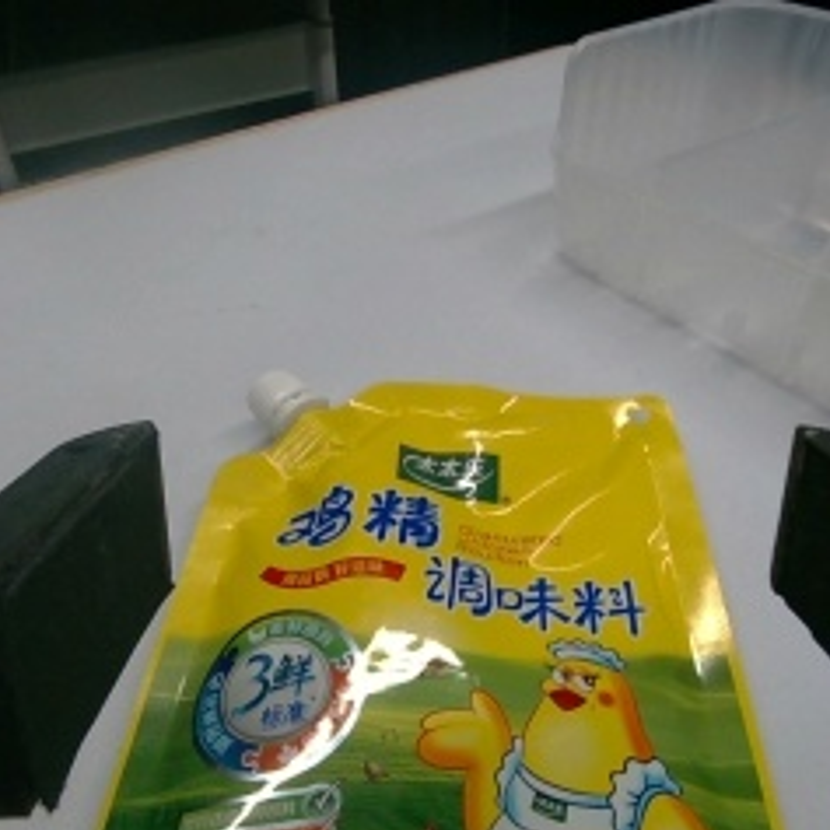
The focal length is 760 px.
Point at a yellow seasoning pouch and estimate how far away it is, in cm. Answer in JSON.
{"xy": [446, 667], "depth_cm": 18.3}
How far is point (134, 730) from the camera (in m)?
0.182
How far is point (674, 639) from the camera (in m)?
0.202
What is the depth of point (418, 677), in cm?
18.0
